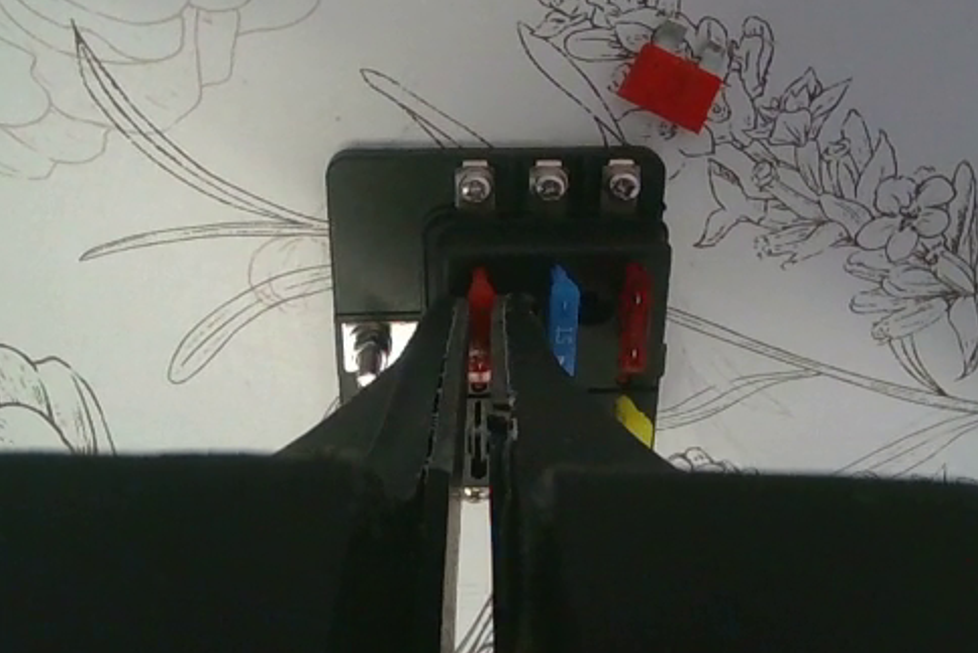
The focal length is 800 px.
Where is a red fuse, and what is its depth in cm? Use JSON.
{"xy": [667, 85], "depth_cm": 16.3}
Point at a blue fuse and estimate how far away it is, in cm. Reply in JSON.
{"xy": [564, 298], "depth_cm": 14.9}
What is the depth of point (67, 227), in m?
0.166
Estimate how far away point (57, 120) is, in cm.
15.8
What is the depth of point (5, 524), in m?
0.032
